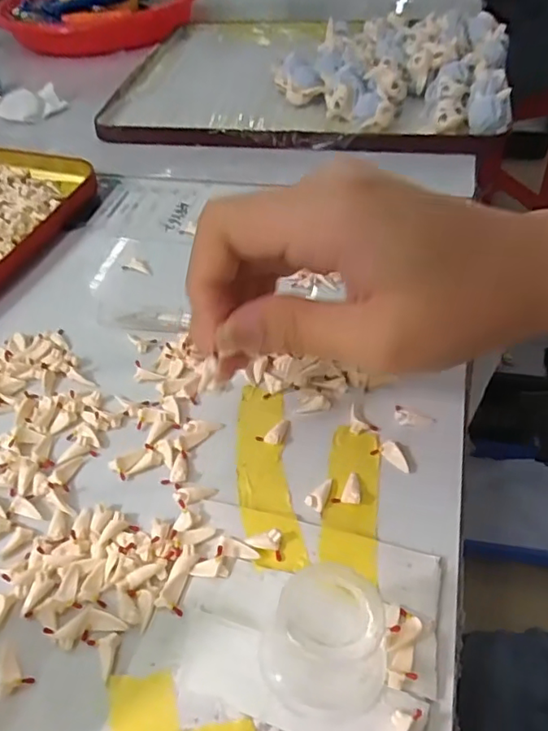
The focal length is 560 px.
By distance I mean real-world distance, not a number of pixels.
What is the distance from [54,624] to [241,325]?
120 mm

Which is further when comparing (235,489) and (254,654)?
(235,489)

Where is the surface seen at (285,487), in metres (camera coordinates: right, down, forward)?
(0.004, 0.049, 0.217)

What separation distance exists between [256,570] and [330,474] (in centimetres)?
5.3

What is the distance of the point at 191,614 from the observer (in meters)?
0.176

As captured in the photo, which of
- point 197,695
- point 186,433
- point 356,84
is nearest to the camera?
point 197,695

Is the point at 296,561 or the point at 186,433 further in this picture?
the point at 186,433

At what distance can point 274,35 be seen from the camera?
59.3 centimetres

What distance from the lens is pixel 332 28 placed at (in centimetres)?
52.1

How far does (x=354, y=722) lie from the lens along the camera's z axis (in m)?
0.152

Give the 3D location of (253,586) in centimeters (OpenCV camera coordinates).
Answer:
(-0.7, 7.5, 18.2)

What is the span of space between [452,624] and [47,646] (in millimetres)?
134

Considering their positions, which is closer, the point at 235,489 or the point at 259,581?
the point at 259,581

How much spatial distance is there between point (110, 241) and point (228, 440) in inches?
6.95

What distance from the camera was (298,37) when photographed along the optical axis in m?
0.590

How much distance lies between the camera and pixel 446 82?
0.425m

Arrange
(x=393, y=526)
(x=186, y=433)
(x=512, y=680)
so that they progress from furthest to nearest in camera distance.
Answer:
(x=512, y=680) → (x=186, y=433) → (x=393, y=526)

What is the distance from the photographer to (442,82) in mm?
427

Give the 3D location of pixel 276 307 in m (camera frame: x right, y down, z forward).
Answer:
(0.000, -0.018, 0.192)

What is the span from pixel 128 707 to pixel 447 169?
1.240ft

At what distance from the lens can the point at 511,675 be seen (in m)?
0.335

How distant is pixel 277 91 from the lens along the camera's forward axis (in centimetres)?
48.9

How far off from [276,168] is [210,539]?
0.317 meters
